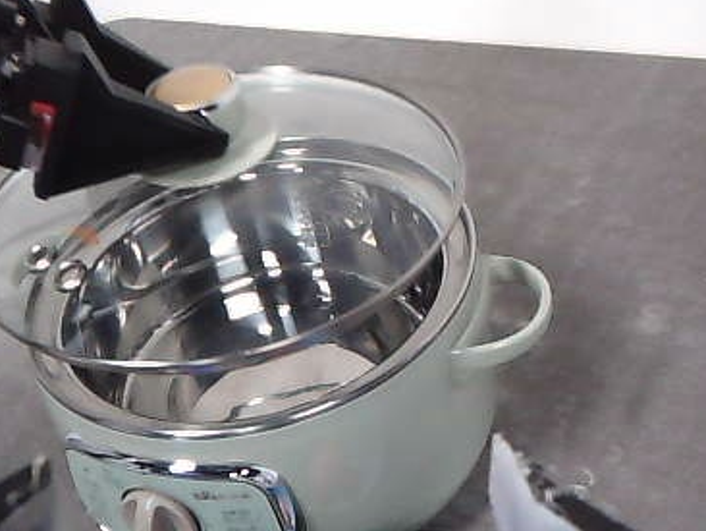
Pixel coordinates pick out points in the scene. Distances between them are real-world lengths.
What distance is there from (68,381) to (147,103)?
137 mm

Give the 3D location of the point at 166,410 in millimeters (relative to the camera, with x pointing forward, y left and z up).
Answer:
(488, 107, -83)

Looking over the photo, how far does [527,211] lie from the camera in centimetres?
65.4

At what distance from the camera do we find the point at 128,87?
371 millimetres

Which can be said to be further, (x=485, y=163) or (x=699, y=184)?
(x=485, y=163)

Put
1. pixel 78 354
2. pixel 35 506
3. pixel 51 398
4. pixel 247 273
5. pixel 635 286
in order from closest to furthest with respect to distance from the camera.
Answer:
1. pixel 35 506
2. pixel 51 398
3. pixel 78 354
4. pixel 247 273
5. pixel 635 286

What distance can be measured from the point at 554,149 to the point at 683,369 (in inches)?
9.74

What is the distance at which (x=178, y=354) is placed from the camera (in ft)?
1.654

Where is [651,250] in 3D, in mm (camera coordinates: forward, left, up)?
(603, -198, 10)

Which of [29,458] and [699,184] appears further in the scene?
[699,184]

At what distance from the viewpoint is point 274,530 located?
0.375 m

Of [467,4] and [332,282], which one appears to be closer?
[332,282]

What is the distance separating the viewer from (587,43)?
32.76 inches

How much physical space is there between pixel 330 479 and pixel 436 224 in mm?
146

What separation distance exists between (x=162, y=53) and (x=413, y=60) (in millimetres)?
296

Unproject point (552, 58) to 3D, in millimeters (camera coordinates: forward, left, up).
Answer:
(828, -181, 188)

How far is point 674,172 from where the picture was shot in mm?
663

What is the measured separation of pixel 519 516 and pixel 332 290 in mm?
412

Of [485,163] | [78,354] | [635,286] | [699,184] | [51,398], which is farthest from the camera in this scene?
[485,163]

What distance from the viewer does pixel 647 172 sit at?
668 mm

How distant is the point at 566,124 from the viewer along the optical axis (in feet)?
2.419

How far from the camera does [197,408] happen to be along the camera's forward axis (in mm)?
511

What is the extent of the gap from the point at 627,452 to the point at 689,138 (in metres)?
0.310
